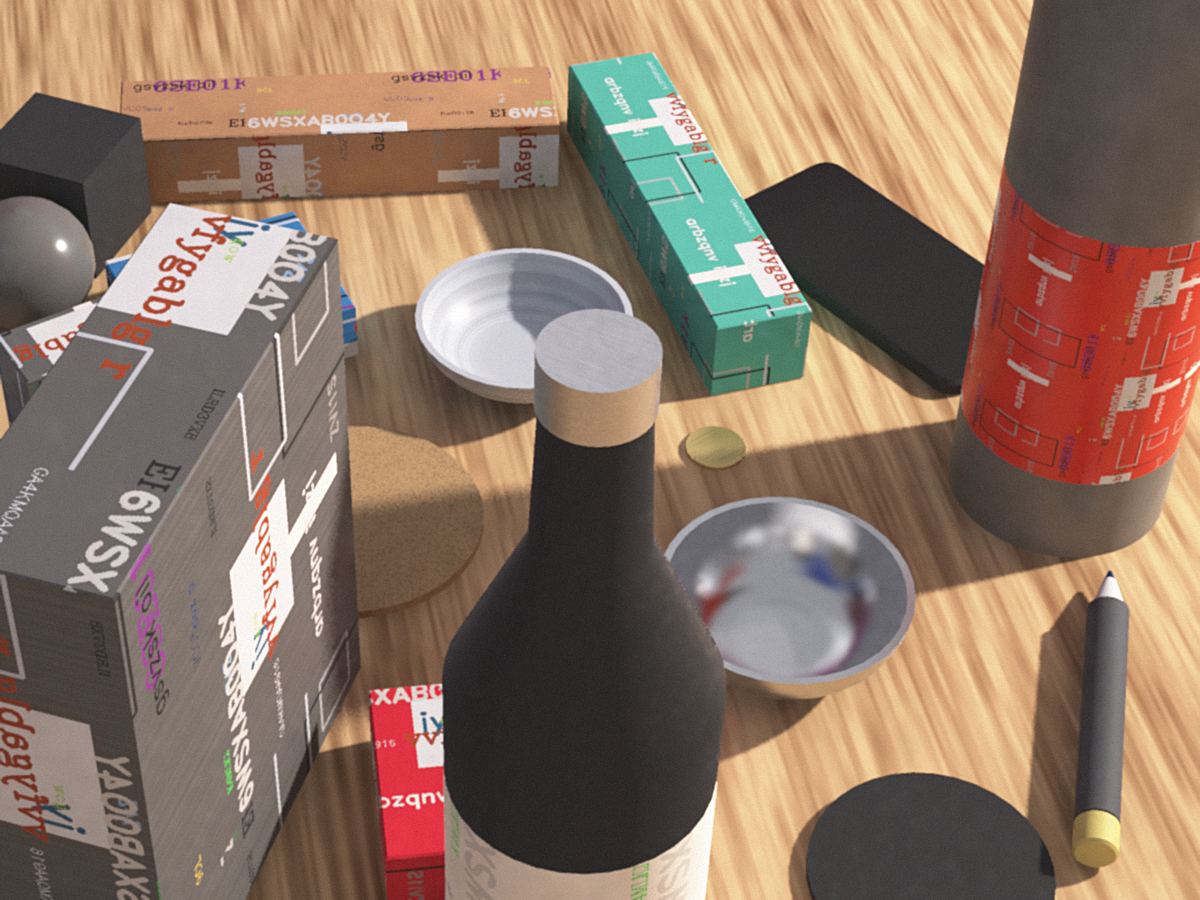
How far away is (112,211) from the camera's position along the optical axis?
103.8cm

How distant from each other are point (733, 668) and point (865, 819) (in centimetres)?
7.0

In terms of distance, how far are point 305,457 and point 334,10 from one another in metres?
0.499

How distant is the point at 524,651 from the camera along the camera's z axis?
0.598 m

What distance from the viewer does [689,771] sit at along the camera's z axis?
2.033 ft

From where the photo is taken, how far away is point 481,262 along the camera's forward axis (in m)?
1.019

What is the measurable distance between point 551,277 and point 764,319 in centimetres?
10.3

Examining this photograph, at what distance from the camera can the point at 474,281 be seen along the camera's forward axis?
102.0 cm

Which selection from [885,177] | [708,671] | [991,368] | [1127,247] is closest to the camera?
[708,671]

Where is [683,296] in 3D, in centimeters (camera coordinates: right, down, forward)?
(3.5, -6.5, 100.5)

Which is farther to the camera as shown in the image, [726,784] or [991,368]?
[991,368]

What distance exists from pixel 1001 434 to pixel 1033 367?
40 millimetres

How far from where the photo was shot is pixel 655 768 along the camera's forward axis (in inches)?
23.96

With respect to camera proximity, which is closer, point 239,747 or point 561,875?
point 561,875

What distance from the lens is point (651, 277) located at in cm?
104.5

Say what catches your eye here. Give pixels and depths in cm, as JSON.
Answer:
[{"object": "box", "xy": [687, 225], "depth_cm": 102.0}, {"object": "coin", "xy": [715, 448], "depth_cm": 97.0}]

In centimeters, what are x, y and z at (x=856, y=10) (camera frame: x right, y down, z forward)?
(13.2, -22.6, 121.8)

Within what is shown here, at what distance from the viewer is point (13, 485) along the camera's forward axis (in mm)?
655
